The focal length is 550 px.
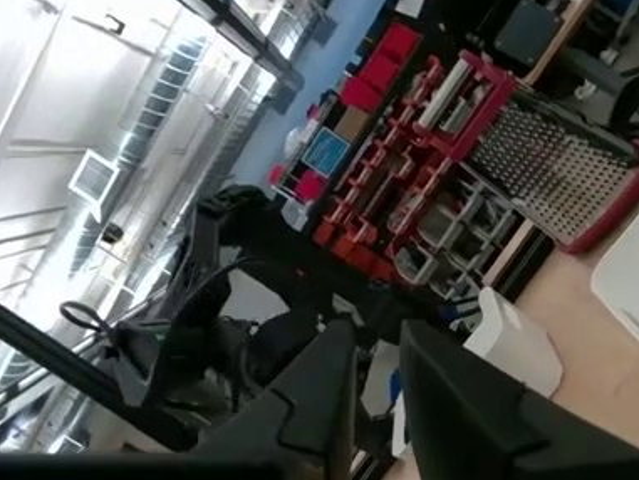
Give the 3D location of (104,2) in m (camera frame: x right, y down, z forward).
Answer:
(-1.294, -1.429, 3.283)

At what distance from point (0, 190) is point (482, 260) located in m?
3.02

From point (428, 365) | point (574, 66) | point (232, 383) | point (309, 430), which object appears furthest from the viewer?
point (574, 66)

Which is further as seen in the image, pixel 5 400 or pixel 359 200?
pixel 5 400

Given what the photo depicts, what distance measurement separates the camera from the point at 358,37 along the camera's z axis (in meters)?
4.61

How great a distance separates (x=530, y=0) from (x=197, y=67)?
109.53 inches

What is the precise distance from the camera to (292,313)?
476 millimetres

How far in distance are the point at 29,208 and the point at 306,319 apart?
3.97 meters

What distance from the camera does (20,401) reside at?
4.46 meters

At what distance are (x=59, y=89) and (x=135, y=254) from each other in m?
1.71

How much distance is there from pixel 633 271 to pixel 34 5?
128.47 inches

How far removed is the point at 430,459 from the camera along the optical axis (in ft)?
0.28

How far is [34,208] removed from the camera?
3916 mm

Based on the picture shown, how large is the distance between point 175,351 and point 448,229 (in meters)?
2.00

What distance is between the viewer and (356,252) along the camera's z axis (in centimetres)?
256.4

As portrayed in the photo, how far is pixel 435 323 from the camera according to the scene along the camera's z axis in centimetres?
79.2

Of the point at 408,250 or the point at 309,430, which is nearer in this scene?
the point at 309,430

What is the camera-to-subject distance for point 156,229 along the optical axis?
188.12 inches

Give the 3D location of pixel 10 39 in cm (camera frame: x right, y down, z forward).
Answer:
(-163.1, -105.8, 287.0)

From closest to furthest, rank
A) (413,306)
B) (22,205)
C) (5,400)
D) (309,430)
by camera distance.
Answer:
1. (309,430)
2. (413,306)
3. (22,205)
4. (5,400)

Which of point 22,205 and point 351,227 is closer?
point 351,227

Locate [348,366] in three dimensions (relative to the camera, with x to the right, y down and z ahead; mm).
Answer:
(4, 19, 82)

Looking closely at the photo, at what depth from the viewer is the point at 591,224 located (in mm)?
629
